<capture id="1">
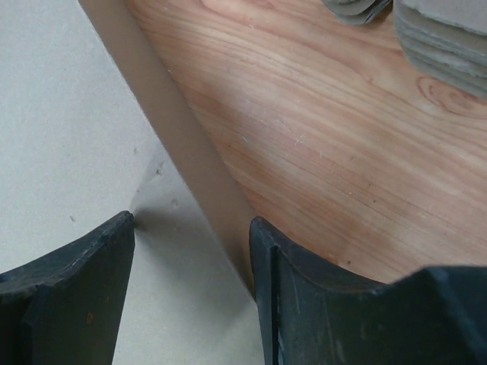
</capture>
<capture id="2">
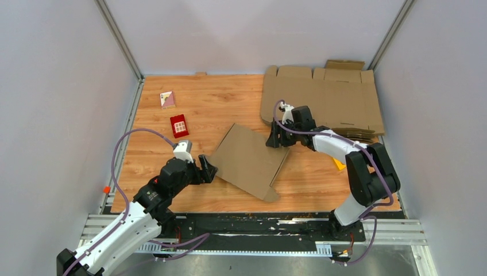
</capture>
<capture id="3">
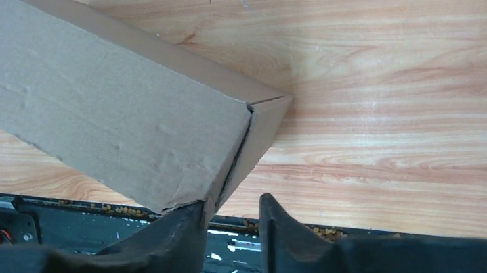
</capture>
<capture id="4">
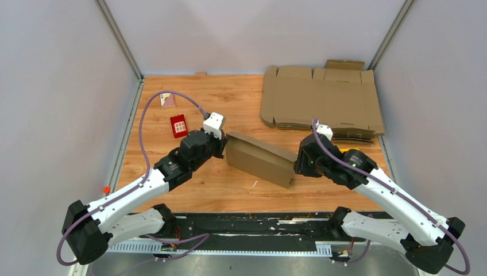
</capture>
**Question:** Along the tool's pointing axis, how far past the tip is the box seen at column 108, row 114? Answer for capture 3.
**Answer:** 20 mm

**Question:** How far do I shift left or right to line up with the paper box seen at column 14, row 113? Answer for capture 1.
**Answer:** Left 96 mm

